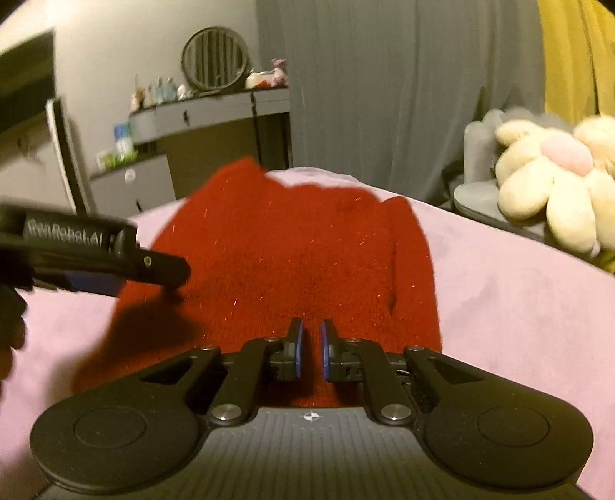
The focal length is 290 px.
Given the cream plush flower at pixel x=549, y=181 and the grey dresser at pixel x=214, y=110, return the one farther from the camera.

The grey dresser

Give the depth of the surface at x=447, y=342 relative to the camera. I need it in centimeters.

19.7cm

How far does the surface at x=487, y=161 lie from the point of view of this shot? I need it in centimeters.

75.6cm

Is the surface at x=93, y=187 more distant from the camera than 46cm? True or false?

True

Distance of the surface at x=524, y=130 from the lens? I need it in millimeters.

589mm

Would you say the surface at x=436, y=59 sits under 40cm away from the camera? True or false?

False

